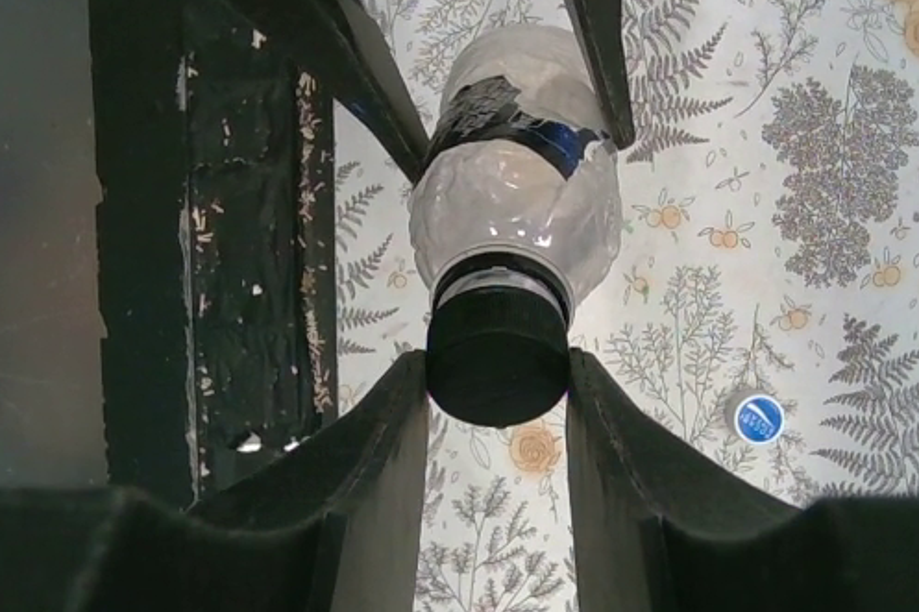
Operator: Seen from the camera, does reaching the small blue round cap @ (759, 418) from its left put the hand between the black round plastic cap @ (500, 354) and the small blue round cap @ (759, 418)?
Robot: yes
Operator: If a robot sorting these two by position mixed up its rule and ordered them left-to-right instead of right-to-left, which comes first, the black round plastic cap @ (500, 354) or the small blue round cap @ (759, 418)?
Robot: the black round plastic cap
